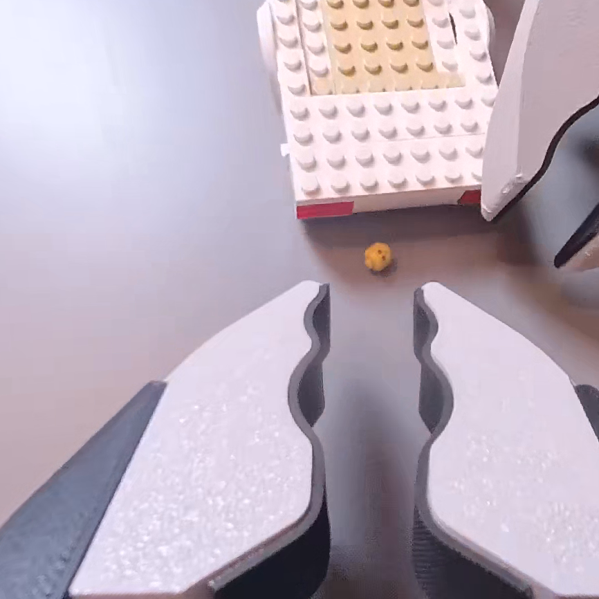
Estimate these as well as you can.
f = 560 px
Point (459, 473) is how far from point (375, 30) in cm? Round it. Say it as you would aloud.
fifteen centimetres
Which of point (363, 106) and point (459, 473) is at the front, depth-wise?
point (459, 473)
Depth of the white-and-tan studded brick model near (382, 38) from the viewer in cm? Round it. Say it as you would aloud.
seventeen centimetres
How far back from the lens is point (367, 350) in cm? Round it. Say it as you would aloud.
sixteen centimetres
Which one's nearer, point (187, 207) or point (181, 452)?
point (181, 452)
